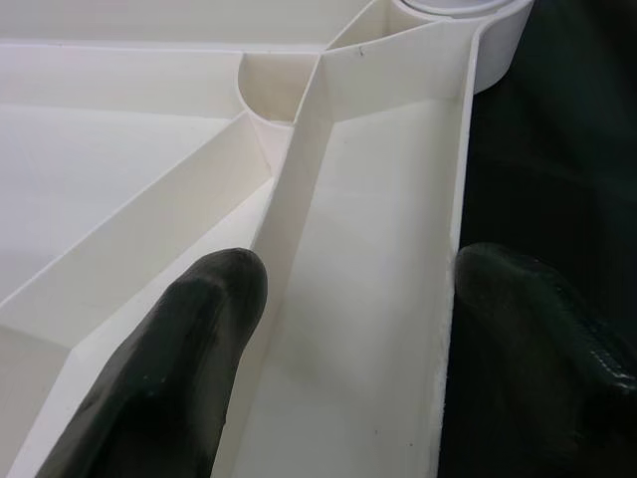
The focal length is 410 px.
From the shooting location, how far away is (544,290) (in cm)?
7.2

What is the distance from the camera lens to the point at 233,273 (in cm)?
8.3

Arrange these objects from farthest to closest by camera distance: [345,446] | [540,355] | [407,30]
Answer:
[407,30], [345,446], [540,355]

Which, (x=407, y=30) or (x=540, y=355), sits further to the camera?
(x=407, y=30)

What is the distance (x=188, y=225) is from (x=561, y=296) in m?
0.144

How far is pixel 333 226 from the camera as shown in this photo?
0.163 m

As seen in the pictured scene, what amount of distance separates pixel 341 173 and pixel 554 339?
0.410 feet

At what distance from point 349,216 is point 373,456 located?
0.286 ft

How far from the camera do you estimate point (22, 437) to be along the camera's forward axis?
0.482 ft

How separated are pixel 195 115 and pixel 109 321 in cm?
11.2

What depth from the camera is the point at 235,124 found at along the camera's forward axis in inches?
6.86

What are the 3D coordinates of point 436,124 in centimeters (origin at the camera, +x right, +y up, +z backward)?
(5.0, 5.0, -17.8)

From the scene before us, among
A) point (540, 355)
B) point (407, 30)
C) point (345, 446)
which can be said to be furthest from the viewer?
point (407, 30)

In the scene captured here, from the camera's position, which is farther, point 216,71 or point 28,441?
point 216,71

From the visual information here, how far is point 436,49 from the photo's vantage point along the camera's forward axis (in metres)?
0.168

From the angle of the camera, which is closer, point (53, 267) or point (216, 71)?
point (53, 267)

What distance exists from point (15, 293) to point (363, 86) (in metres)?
0.160

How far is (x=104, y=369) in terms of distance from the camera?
63 millimetres

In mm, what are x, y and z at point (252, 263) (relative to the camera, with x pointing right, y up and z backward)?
(-16, -6, -94)

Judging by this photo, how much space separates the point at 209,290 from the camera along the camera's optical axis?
0.236 ft

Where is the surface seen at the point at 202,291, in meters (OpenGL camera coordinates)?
(-0.021, -0.009, -0.071)

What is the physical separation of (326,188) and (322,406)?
8.9 cm

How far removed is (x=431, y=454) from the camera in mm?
87
